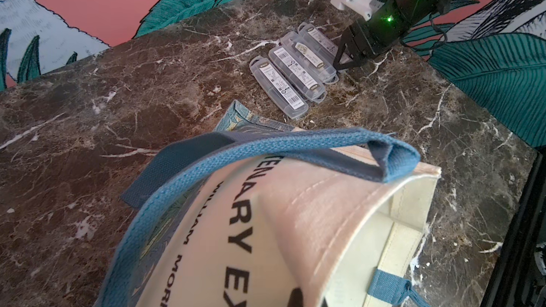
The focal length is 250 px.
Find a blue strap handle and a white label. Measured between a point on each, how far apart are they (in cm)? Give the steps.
Blue strap handle: at (304, 145), depth ≈ 11.7 cm
White label: at (272, 74), depth ≈ 46.9 cm
Gap across the image ≈ 15.5 cm
Depth gap = 46.9 - 11.7 = 35.2 cm
Distance = sqrt(gap across the image^2 + depth gap^2) = sqrt(15.5^2 + 35.2^2) = 38.5 cm
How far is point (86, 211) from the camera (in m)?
0.319
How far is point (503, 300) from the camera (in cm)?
39.2
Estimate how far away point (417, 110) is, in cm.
54.4
